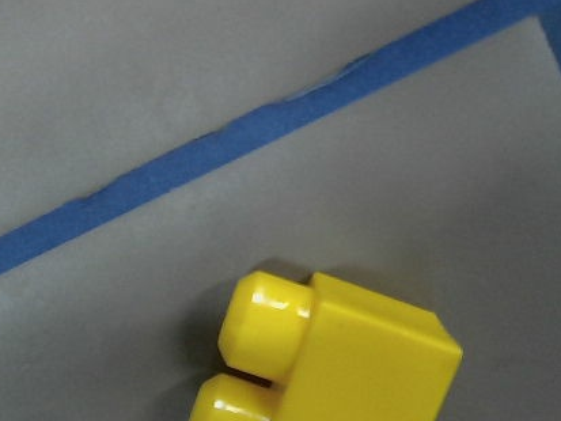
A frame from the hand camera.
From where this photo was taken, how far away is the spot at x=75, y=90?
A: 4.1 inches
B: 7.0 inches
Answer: B
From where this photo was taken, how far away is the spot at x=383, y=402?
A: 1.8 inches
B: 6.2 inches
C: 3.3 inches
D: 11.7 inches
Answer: B
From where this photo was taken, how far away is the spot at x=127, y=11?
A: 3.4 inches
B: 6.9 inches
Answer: B
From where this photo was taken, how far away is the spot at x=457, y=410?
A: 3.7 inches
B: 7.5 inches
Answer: B
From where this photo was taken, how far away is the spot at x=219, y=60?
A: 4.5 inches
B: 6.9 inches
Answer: B
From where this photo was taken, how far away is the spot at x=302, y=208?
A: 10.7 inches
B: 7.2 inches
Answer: B
